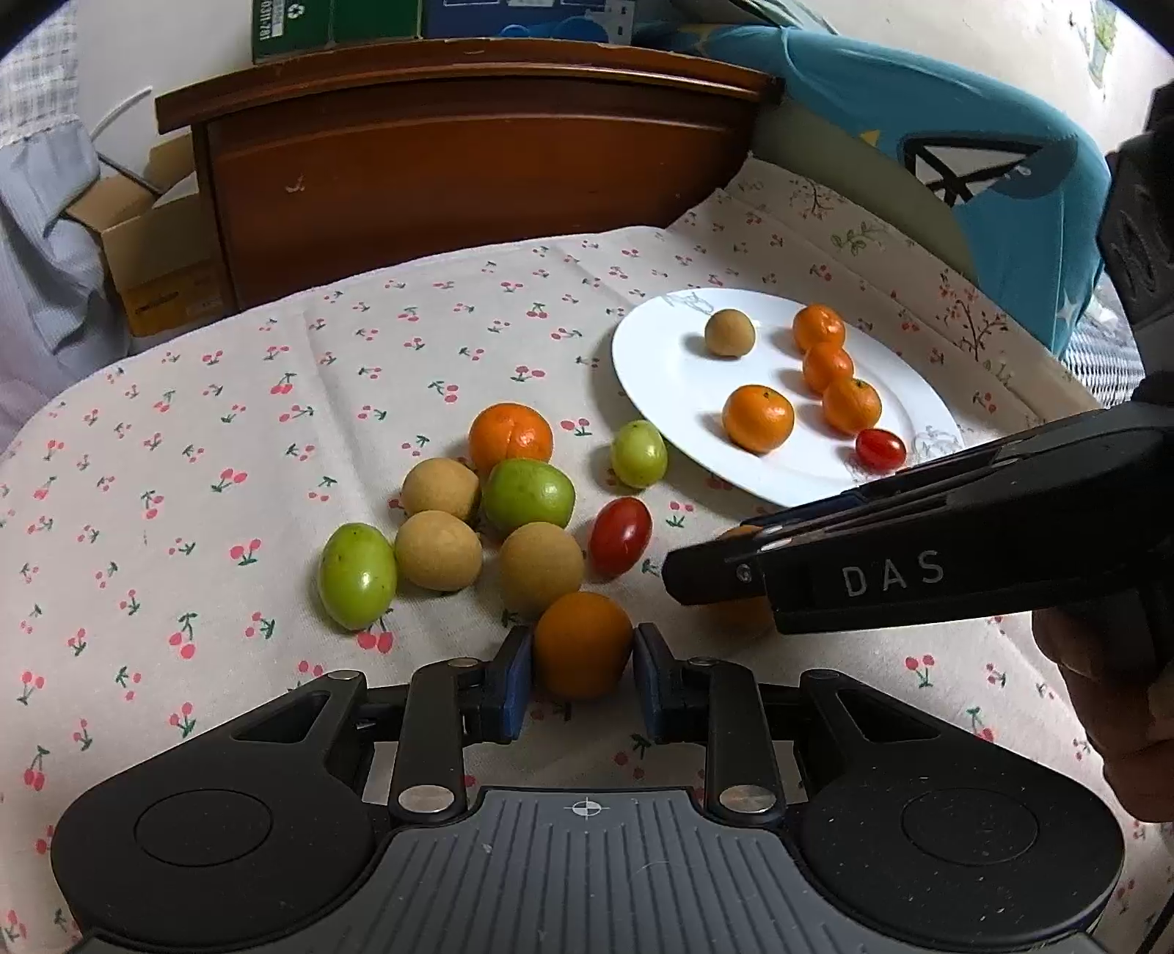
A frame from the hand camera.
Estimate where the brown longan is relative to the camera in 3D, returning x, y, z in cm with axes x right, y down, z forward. 7.8, -9.6, 28.5
